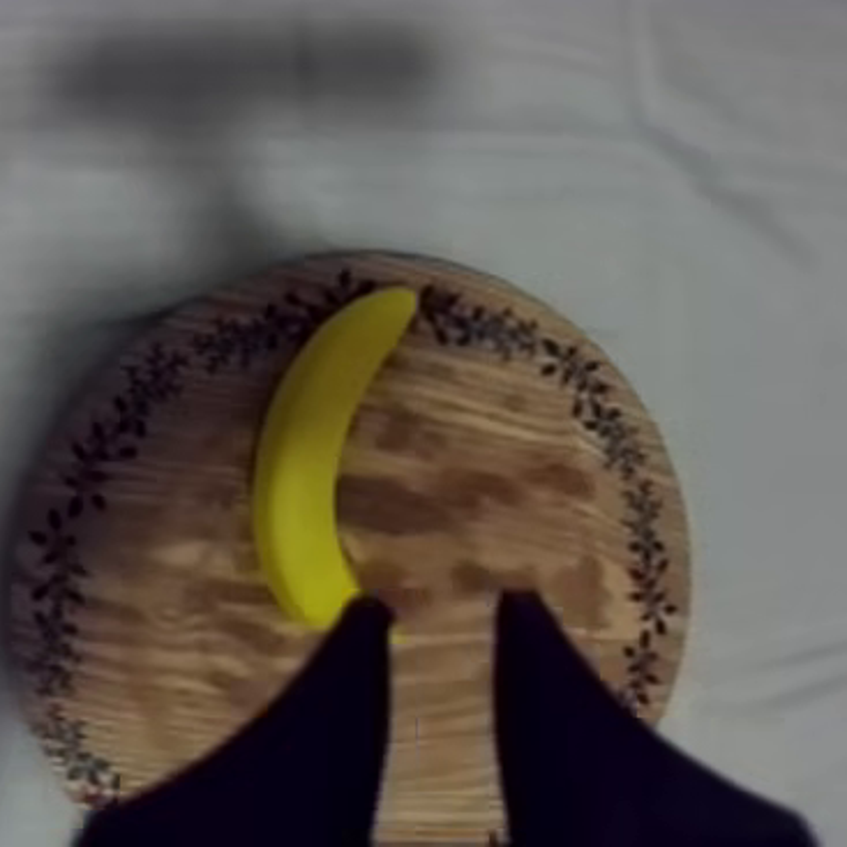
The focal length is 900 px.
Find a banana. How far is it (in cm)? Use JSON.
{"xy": [308, 451], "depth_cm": 32.8}
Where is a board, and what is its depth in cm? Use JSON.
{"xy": [485, 476], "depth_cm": 38.8}
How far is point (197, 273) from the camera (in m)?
0.34
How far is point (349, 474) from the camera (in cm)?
36.7
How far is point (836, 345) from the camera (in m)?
0.46
